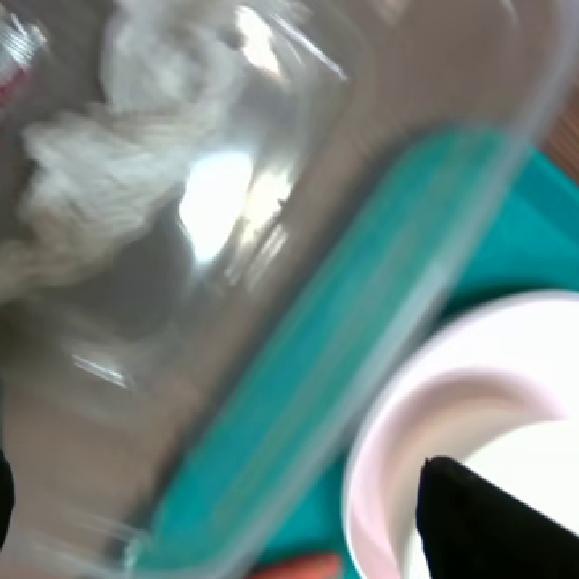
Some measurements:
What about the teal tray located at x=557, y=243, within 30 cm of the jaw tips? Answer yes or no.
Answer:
Yes
